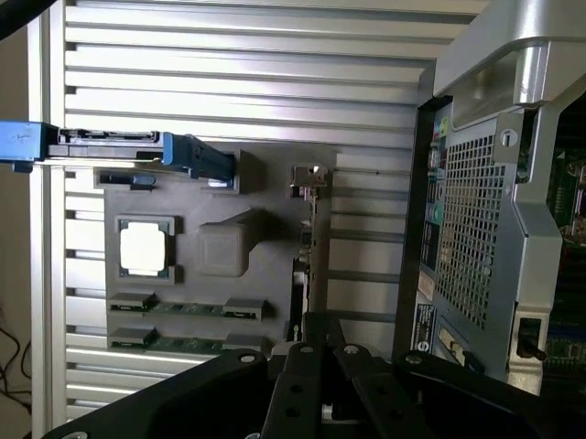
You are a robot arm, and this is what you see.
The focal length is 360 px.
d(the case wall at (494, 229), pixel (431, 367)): 4.9 inches
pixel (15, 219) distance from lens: 49.2 inches
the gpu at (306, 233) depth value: 10.6 inches
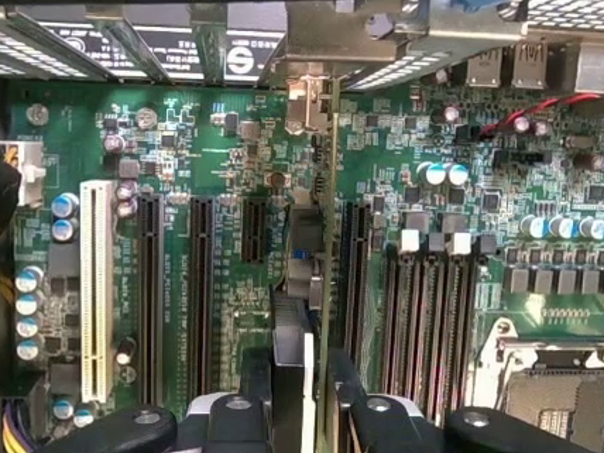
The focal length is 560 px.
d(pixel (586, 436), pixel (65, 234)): 9.4 inches
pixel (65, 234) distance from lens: 8.2 inches
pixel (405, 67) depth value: 5.9 inches
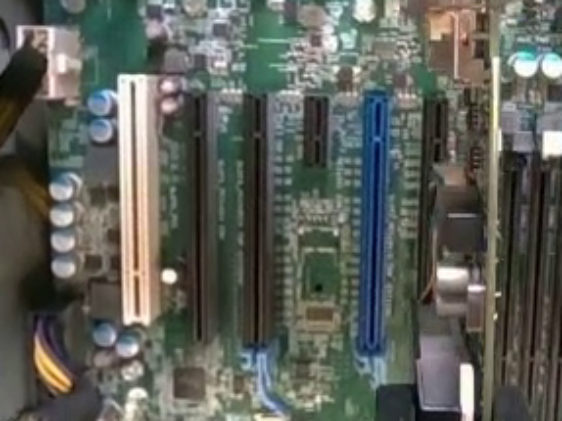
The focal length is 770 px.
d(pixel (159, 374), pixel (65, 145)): 3.5 inches
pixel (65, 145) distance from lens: 11.2 inches
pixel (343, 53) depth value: 10.5 inches
